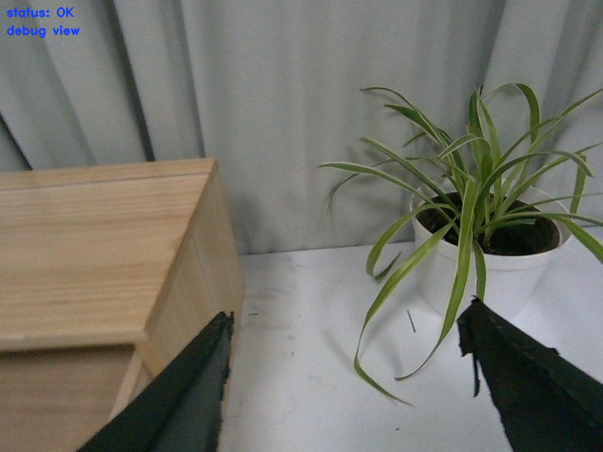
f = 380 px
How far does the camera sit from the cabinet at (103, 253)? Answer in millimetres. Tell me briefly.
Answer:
Somewhere near 293 millimetres.
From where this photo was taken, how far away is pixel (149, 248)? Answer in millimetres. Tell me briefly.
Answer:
It's 294 millimetres away.
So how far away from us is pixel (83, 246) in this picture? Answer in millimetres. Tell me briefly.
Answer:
304 millimetres, roughly.
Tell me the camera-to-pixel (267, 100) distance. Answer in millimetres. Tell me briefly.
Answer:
Close to 452 millimetres.
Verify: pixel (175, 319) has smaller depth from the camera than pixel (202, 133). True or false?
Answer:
True
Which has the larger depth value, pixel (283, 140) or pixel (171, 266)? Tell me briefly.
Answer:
Pixel (283, 140).
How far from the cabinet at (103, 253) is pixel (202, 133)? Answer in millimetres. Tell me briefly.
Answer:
Close to 221 millimetres.
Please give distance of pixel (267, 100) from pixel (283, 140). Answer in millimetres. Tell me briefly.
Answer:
My estimate is 56 millimetres.
